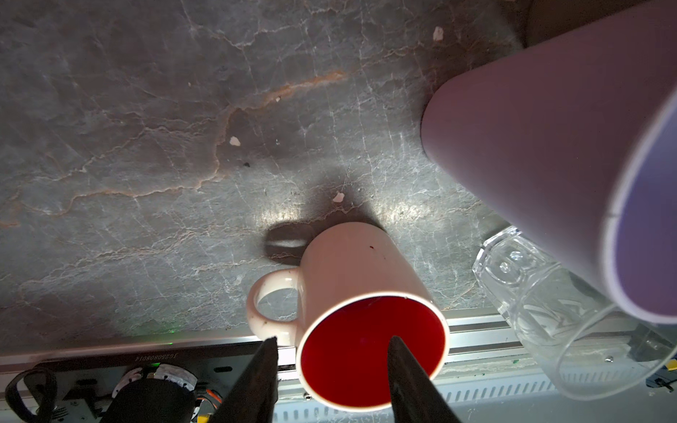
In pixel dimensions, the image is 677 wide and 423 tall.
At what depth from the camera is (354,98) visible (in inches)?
6.33

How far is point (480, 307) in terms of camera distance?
247mm

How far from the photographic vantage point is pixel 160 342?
0.702 ft

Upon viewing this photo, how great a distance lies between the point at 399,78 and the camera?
160 millimetres

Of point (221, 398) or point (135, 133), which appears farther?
point (221, 398)

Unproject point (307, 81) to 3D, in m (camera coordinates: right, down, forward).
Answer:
(-0.020, -0.076, 0.153)

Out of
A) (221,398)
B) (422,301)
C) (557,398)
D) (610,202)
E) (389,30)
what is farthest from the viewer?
(557,398)

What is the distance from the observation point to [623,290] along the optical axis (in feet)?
0.217

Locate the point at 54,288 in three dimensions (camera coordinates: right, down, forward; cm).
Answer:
(-21.4, 5.4, 17.8)

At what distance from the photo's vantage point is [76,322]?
0.625 ft

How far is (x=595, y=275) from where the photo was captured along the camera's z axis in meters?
0.067

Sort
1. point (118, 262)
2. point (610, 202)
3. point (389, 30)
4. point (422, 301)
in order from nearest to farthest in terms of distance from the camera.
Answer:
point (610, 202), point (422, 301), point (389, 30), point (118, 262)

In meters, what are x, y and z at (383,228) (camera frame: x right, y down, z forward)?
(0.036, 0.013, 0.199)

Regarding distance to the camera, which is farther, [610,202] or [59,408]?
[59,408]

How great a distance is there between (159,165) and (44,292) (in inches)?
5.33

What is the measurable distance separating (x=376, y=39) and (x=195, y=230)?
0.564 feet

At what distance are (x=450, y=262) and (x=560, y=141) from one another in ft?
0.554

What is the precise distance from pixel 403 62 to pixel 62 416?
0.377 metres

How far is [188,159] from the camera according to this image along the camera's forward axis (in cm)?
15.9

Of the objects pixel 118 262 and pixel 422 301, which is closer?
pixel 422 301

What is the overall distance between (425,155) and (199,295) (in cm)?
20.6

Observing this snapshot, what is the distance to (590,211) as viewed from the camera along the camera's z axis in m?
0.062

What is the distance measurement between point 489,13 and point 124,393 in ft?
1.185
